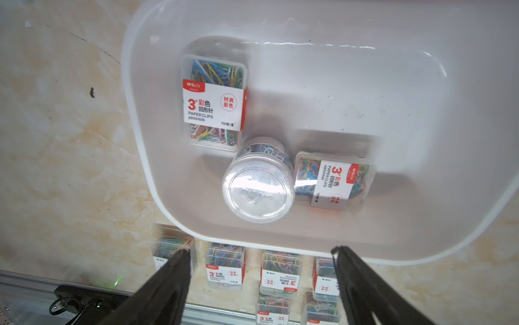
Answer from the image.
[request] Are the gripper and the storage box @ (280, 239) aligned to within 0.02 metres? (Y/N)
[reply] N
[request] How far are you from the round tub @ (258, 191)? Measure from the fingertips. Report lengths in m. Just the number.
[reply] 0.062
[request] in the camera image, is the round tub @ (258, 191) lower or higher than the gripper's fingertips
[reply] higher
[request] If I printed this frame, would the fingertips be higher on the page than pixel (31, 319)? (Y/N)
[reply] Y
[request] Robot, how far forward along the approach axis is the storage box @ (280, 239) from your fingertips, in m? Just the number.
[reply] 0.050
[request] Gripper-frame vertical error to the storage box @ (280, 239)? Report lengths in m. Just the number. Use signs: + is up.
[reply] -0.039
